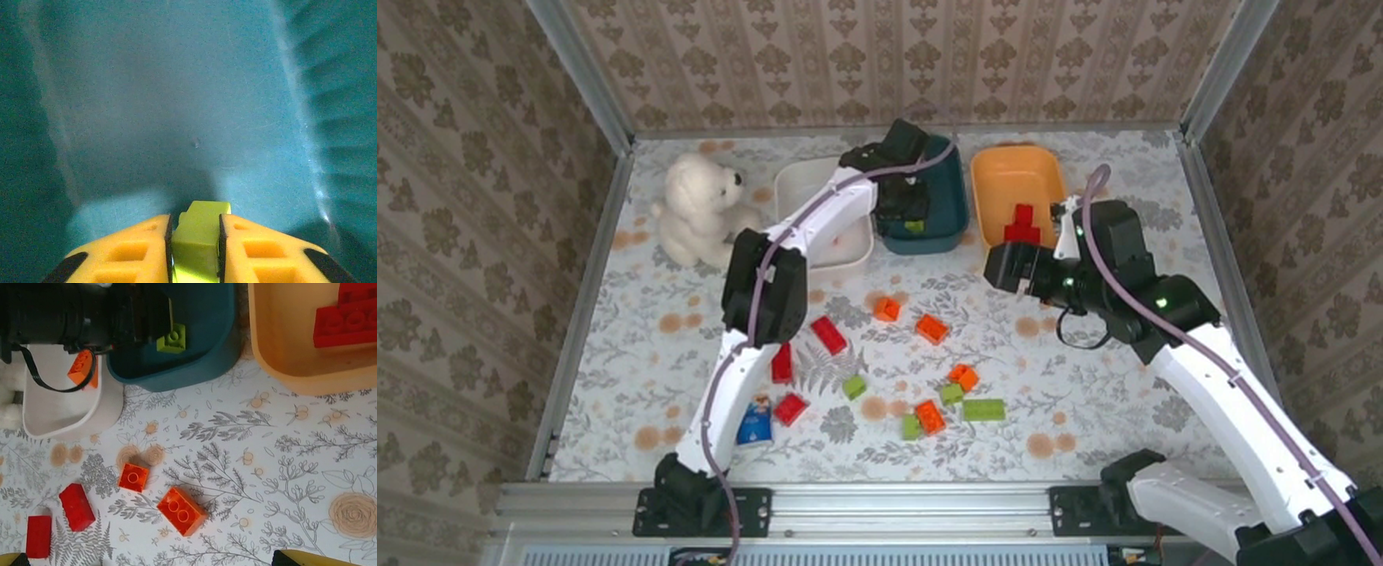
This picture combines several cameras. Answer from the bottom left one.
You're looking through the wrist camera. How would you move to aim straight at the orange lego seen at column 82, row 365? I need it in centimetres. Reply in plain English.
Aiming the tool tip at the orange lego seen at column 82, row 365 without moving forward requires 9.7 centimetres left and 0.7 centimetres up.
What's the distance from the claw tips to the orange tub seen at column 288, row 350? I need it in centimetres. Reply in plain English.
Distance from the claw tips to the orange tub seen at column 288, row 350 is estimated at 29.6 centimetres.
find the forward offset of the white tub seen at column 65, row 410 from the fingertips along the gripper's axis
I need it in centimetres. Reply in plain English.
In the gripper's forward direction, the gap from the tips to the white tub seen at column 65, row 410 measures 40.9 centimetres.
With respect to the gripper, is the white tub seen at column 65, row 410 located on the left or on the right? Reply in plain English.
To line up with the white tub seen at column 65, row 410, the gripper must shift left.
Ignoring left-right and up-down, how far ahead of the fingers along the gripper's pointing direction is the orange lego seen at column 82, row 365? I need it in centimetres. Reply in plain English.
Measured along the approach axis, the fingertips are short of the orange lego seen at column 82, row 365 by 38.7 centimetres.
